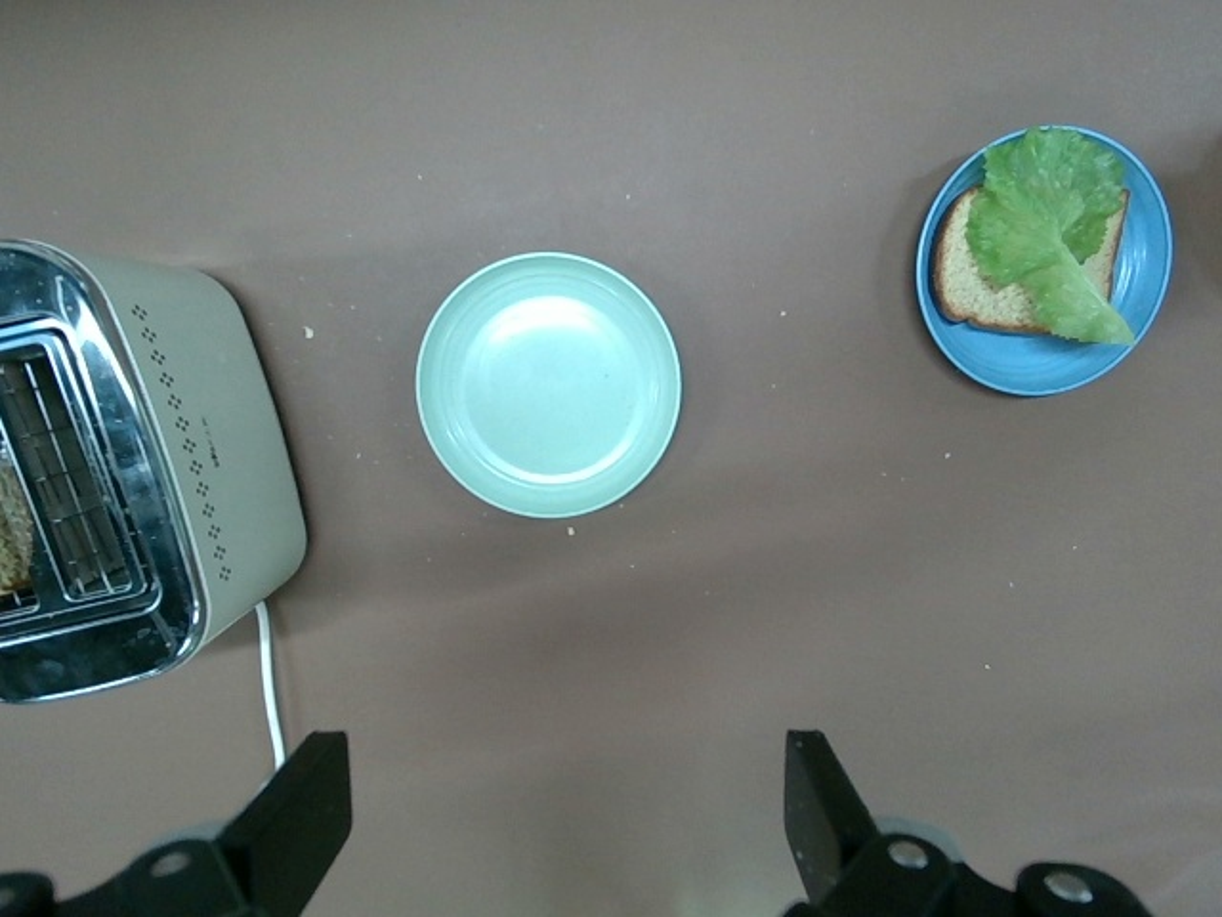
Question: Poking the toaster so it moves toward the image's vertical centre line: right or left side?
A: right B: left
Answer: B

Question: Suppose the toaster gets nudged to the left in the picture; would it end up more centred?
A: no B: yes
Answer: A

